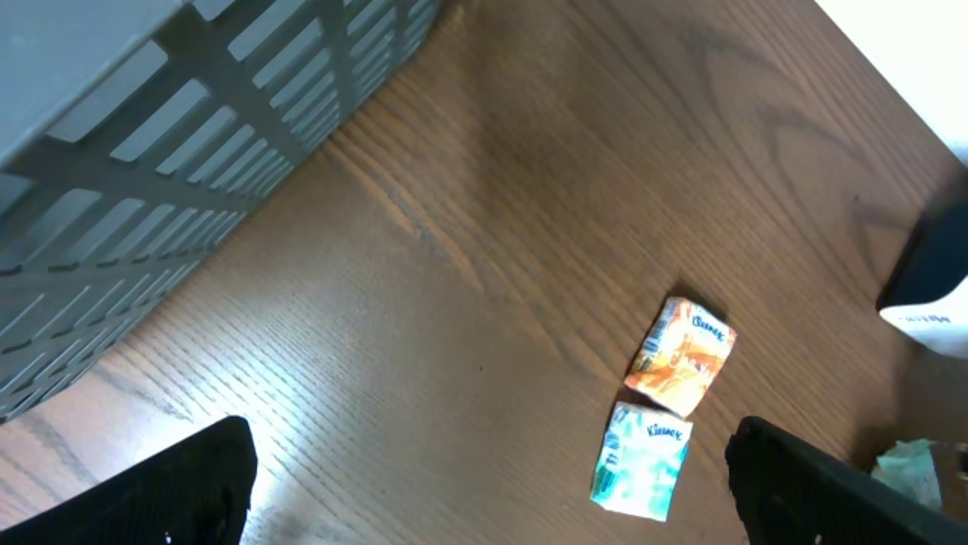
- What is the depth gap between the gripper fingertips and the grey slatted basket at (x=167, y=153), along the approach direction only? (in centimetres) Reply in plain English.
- Looks like 6.4 cm.
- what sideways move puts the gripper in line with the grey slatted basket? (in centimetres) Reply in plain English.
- 8.7 cm to the left or so.
